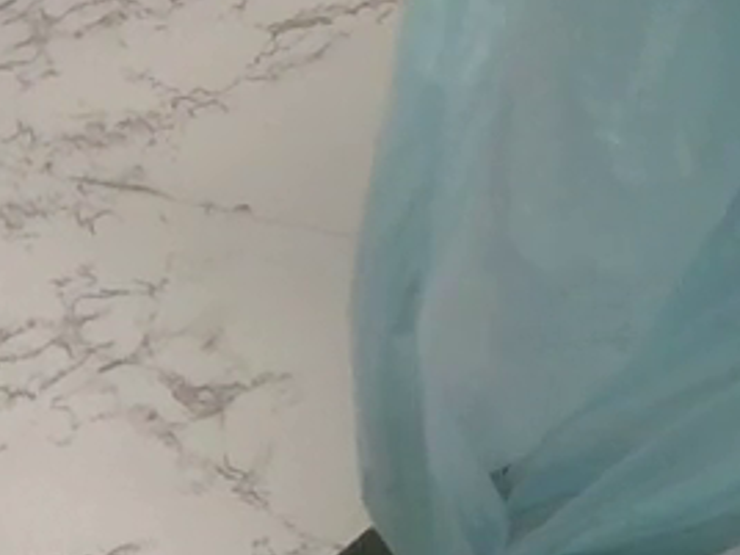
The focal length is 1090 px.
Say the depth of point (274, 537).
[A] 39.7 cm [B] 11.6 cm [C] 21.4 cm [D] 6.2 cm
[A]
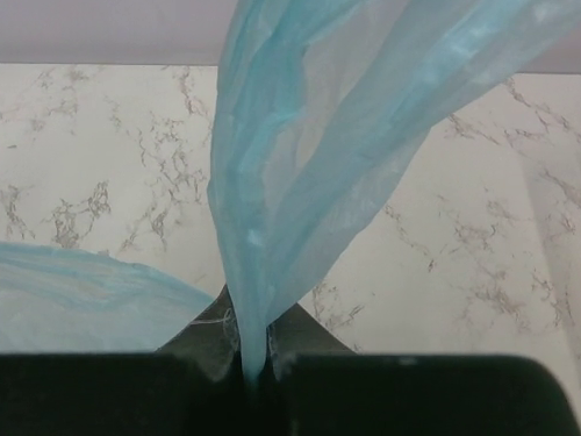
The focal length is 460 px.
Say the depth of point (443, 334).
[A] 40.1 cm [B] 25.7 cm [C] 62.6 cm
[A]
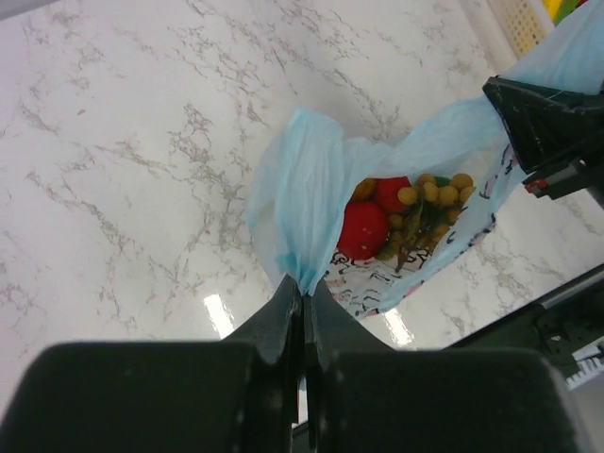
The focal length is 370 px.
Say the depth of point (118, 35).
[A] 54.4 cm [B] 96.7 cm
[A]
